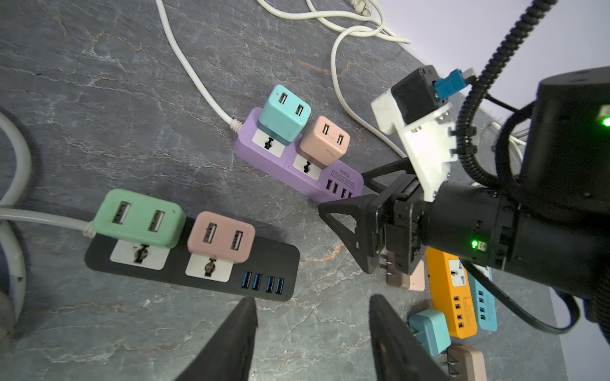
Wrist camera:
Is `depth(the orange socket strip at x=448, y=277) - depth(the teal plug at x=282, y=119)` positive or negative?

Positive.

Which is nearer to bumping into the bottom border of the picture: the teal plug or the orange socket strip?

The orange socket strip.

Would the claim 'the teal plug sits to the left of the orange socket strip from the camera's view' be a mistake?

No.

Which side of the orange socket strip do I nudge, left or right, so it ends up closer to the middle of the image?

Right.

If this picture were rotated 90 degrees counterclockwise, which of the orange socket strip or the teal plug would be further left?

The teal plug.

